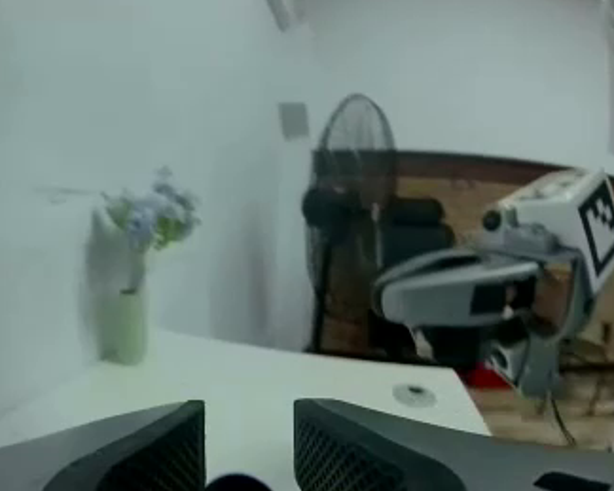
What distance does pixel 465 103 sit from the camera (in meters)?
1.540

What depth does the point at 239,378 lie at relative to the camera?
0.396m

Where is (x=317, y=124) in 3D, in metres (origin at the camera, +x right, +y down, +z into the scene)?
(0.073, -0.683, 1.576)

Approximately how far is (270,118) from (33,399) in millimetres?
1336

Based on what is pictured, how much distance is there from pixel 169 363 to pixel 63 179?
325mm

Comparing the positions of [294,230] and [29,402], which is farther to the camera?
[294,230]

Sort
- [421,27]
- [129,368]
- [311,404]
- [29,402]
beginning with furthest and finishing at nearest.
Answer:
[421,27], [129,368], [29,402], [311,404]

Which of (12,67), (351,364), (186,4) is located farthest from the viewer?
(186,4)

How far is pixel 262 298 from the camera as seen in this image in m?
1.319

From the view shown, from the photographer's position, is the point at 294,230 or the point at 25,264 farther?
the point at 294,230

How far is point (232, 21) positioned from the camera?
804mm

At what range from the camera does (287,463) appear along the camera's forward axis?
0.802 feet

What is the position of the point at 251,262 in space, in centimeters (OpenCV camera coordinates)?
(-22.3, 6.8, 113.4)

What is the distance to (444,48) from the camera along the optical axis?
1530 mm

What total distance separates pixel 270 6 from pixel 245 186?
997 millimetres

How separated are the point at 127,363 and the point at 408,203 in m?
1.622

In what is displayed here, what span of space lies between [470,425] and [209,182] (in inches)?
29.45

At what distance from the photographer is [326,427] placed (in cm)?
7.7

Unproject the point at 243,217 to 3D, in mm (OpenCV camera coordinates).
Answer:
(-227, -105, 1018)

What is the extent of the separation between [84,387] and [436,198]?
183.1 centimetres

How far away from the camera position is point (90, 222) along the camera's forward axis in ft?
1.129

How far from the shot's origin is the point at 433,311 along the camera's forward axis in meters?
0.166

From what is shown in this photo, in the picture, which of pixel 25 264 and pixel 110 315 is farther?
pixel 110 315
